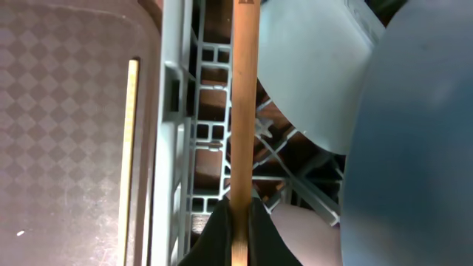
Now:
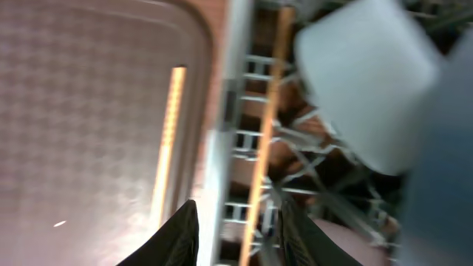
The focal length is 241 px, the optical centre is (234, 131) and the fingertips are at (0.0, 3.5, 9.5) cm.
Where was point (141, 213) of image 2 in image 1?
[106, 215]
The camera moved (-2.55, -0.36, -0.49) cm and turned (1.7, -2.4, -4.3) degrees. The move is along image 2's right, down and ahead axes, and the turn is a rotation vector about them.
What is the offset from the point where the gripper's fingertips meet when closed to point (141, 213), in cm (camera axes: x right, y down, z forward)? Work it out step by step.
In image 1: (106, 215)
Lens distortion: small
Without the rotation = (106, 215) rotated by (-1.7, 2.4, 4.3) degrees = (111, 212)
Disparity in x = 111 - 141 = -30 px
Pixels from centre = 111 - 234 = -123 px
Depth = (focal length × move right - pixels from centre × move ahead) / disparity = (241 × (-2.55) - (-123) × (-0.49)) / (-30) = (-614.55 - 60.27) / (-30) = -674.82 / (-30) = 22.5 cm
Right of the camera = (x - centre x) × depth / focal length = (141 - 234) × 22.5 / 241 = -8.7 cm
Down from the camera = (y - centre y) × depth / focal length = (213 - 131) × 22.5 / 241 = 7.7 cm
Offset = (right, down, depth) - fingertips = (-8.7, 7.7, 22.5) - (0.0, 3.5, 9.5) = (-8.7, 4.2, 13.0) cm
Between the fingers? no
